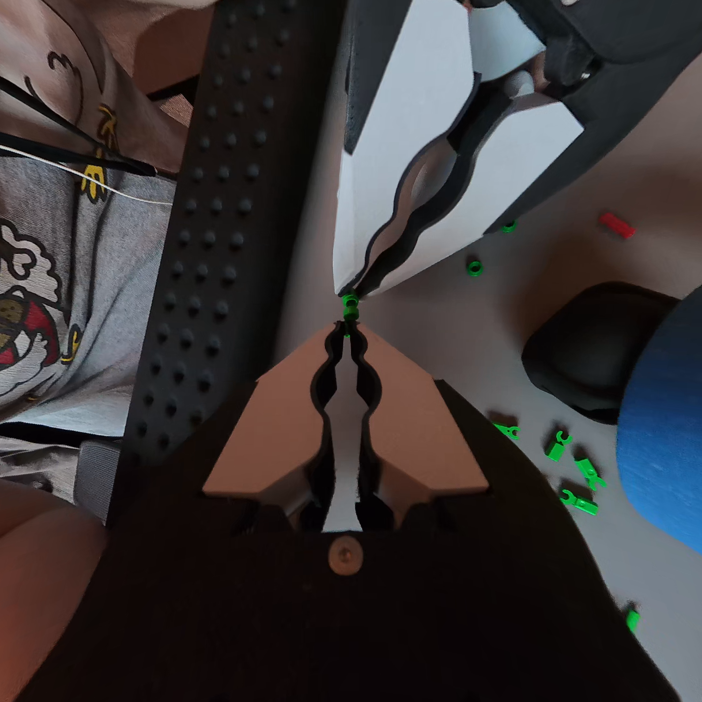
Seen from the camera, which is farther off, point x=98, y=495 or point x=300, y=21? Point x=98, y=495
I need the actual distance from point x=300, y=21 to point x=398, y=520, not the on-screen one. Report lengths in centimetres. ~27.0 cm
dist point x=245, y=110 to point x=27, y=11 in centimetres? ~14.7 cm
Say how far point x=161, y=621 is from point x=98, y=495. Report lengths in centimetres. ~46.7 cm
